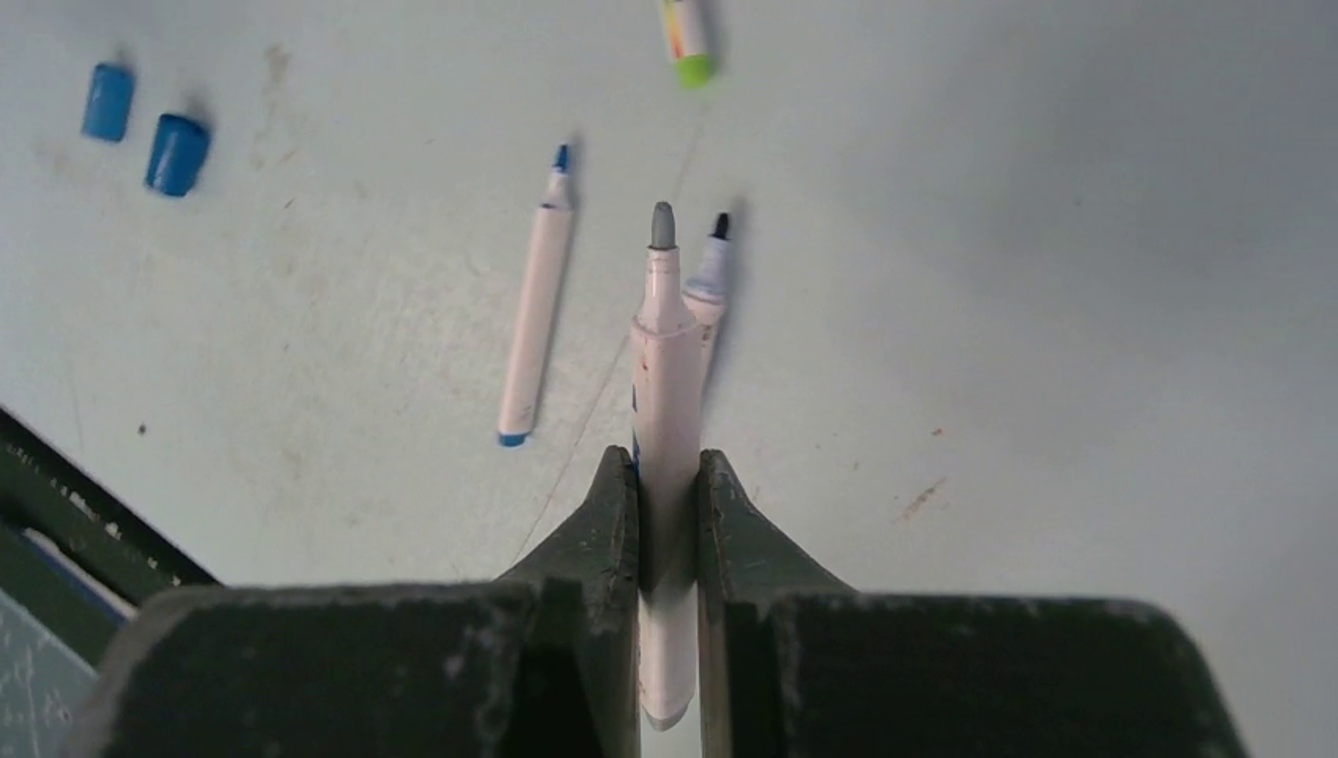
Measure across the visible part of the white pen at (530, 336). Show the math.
Physical size ≈ 11.0 cm
Opposite edges: (510, 445), (567, 146)
Apparent size = sqrt((567 - 510)^2 + (445 - 146)^2) = 304 px
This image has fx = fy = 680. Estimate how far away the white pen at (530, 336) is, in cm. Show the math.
Depth = focal length * physical size / apparent size = 680 * 11.0 / 304 = 24.6 cm
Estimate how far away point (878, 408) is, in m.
0.217
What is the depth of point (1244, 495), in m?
0.190
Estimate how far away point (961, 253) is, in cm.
19.6
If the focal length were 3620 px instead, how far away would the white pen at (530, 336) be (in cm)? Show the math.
Depth = focal length * physical size / apparent size = 3620 * 11.0 / 304 = 131.0 cm
